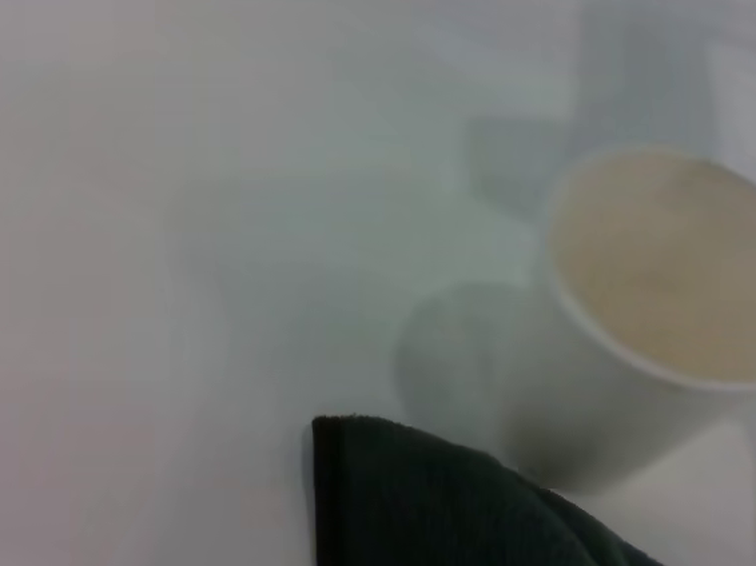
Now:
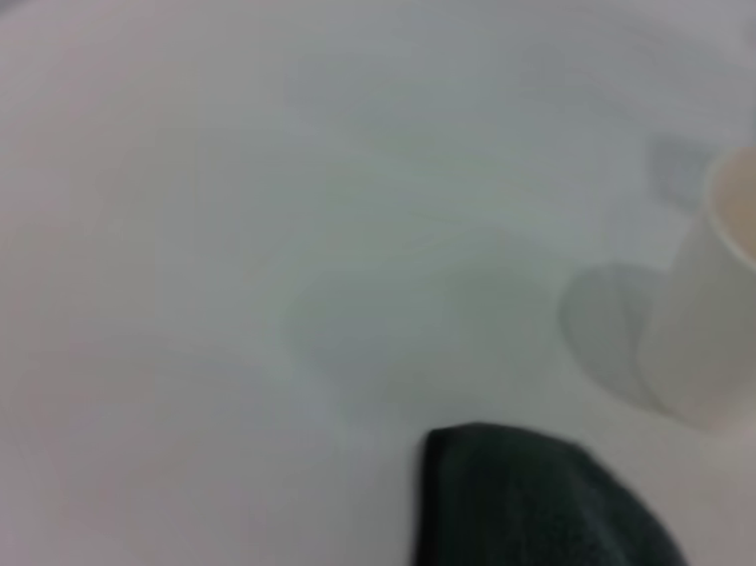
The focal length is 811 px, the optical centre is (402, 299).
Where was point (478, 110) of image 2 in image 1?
[280, 107]
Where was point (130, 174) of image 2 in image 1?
out of view
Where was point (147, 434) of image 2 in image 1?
out of view
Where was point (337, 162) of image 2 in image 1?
[103, 209]
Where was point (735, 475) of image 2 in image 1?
[628, 536]
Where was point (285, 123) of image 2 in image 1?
[27, 166]
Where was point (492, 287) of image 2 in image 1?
[320, 347]
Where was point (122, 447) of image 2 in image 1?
out of view
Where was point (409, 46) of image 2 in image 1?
[183, 32]
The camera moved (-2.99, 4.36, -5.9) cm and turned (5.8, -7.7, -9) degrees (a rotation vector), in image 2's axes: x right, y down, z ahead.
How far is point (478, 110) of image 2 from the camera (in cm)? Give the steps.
Same point in image 1: (280, 107)
Lens distortion: small
Corrected for the turn = (280, 107) rotated by (-5.8, 7.7, 9) degrees = (415, 185)
Parallax in y = 185 − 110 = 75 px
Pixels from centre = 185 − 299 = -114 px
Depth = (focal length × move down − pixels from centre × move ahead) ÷ parallax = (811 × 4.36 − (-114) × (-5.9)) ÷ 75 = (3535.96 − 672.6) ÷ 75 = 2863.36 ÷ 75 = 38.2 cm
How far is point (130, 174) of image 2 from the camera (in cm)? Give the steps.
Same point in image 1: out of view, so can't triangulate
Depth by eye ≈ 31.5 cm
